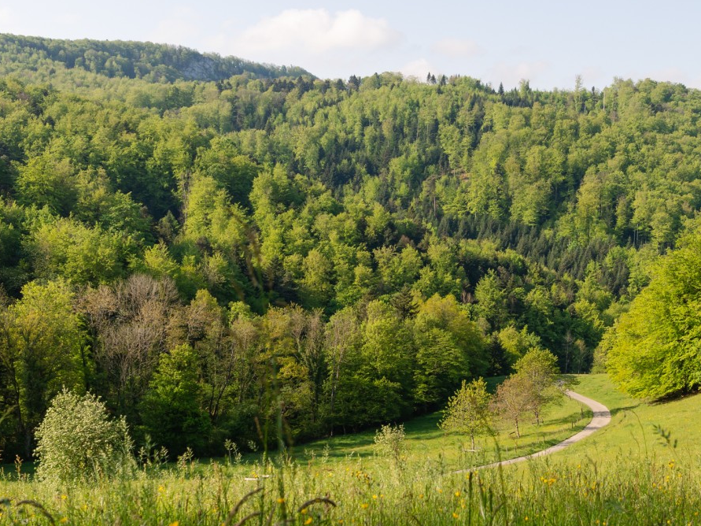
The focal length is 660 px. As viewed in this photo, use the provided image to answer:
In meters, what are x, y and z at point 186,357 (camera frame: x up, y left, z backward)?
(-7.71, 13.05, -56.08)

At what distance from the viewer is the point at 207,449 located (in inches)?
2139

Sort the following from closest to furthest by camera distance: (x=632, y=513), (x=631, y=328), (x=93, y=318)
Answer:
(x=632, y=513), (x=631, y=328), (x=93, y=318)

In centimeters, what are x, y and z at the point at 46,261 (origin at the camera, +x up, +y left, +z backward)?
(9, 3201, -7620)

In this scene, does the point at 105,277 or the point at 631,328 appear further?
the point at 105,277

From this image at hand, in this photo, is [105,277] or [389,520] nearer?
[389,520]

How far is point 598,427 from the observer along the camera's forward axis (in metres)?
48.1

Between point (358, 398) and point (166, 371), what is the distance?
22.0 metres

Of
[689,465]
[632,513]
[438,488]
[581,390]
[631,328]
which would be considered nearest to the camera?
[632,513]

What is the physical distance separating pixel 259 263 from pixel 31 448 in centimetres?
5324

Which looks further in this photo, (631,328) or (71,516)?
(631,328)

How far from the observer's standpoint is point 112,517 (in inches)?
162

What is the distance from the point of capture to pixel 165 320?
59.3 m

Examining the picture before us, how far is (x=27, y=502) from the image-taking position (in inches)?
93.0

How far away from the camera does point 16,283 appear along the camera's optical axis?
7380cm

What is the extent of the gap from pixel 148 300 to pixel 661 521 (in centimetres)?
6424

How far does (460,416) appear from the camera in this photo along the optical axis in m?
54.3

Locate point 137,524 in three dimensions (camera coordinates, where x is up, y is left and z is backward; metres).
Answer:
(-1.45, 1.16, -3.82)

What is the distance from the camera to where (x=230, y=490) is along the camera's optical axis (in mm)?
5784

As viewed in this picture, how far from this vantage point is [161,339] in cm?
5797

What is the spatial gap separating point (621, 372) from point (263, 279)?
5378 centimetres

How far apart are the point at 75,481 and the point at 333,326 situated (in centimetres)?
6671

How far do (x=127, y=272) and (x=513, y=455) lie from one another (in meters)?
80.4
